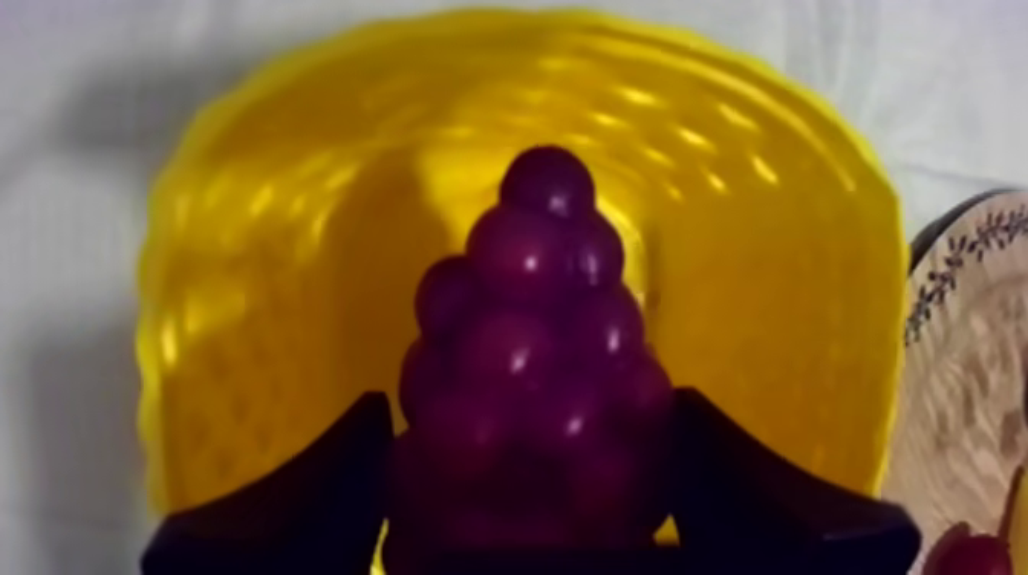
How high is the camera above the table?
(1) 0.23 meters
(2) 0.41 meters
1
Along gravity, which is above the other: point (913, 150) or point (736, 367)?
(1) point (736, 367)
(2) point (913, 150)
1
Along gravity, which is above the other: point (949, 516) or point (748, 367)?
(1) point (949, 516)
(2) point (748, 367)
2
